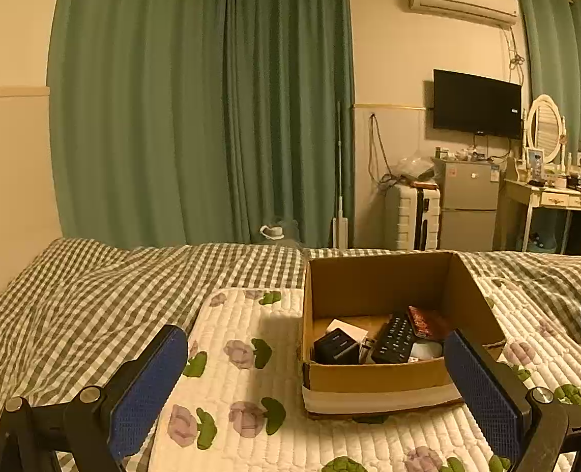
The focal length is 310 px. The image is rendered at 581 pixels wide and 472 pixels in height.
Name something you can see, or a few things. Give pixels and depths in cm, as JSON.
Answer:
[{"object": "quilted flower-print mat", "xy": [296, 456], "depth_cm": 27.0}, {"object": "cardboard box", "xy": [380, 380], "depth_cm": 27.0}, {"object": "small black box", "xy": [336, 348], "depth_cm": 33.6}, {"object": "black remote control", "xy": [393, 339], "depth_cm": 35.3}]

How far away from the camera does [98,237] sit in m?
1.017

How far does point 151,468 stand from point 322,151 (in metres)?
2.194

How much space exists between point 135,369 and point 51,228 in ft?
2.945

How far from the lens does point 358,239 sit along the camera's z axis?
2.298 metres

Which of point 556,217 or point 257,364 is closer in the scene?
point 257,364

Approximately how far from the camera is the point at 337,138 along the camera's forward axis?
2.171m

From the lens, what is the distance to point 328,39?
193.3cm

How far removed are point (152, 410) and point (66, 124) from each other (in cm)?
105.1

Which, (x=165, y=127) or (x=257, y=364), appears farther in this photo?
(x=165, y=127)

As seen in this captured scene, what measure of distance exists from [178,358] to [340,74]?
89.68 inches

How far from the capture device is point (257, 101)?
84.57 inches

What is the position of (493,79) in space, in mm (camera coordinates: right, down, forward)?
(1437, -1146, 1695)

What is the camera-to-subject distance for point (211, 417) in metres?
0.286

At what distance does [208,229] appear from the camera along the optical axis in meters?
1.937

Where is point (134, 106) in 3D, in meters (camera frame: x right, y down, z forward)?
(-0.683, -0.556, 1.155)

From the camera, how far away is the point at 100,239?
102.7cm

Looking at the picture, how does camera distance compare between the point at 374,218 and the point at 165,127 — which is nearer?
the point at 165,127
